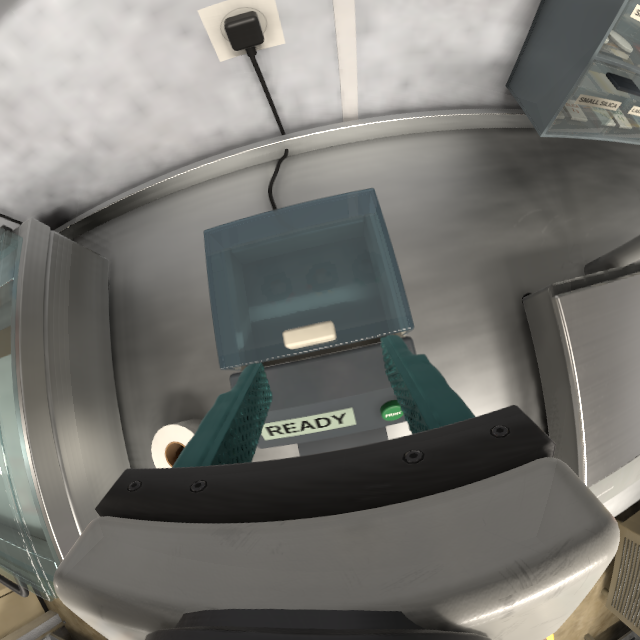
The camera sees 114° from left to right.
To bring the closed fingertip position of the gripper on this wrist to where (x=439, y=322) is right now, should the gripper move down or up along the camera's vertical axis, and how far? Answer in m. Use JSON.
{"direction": "up", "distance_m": 0.025}

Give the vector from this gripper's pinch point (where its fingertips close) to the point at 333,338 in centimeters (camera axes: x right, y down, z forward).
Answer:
(0.8, -1.4, 6.4)

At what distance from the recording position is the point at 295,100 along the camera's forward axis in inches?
14.38

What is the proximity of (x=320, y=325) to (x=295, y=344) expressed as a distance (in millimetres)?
24

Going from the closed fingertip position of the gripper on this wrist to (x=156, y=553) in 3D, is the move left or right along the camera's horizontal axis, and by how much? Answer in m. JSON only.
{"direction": "left", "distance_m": 0.034}

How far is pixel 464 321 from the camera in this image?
387 millimetres

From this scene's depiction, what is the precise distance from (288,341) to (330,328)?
0.110 ft

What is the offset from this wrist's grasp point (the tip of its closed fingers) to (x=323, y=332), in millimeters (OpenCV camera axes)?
(0, -19, 59)

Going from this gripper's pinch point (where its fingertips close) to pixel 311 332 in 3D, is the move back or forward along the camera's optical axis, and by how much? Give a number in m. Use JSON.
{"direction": "forward", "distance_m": 0.060}

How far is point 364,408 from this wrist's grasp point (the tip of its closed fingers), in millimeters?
113

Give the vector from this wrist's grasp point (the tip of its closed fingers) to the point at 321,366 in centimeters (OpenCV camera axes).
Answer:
(-0.2, 1.1, 8.9)

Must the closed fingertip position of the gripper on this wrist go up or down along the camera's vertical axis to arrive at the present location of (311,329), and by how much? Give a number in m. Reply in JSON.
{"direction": "up", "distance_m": 0.021}

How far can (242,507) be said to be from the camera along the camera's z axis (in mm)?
57

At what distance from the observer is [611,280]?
272 millimetres

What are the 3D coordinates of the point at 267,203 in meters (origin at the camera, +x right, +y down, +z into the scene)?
(-0.077, -0.170, 0.443)

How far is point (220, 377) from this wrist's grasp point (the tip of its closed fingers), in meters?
0.267

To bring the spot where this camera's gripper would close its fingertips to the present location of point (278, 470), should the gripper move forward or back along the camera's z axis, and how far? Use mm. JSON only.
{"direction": "back", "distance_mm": 115}

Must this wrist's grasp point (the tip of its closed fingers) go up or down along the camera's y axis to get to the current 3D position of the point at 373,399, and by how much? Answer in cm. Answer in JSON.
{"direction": "down", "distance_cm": 4.1}

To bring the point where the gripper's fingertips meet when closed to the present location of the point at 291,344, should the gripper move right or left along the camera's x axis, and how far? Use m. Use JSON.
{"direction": "left", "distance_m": 0.025}
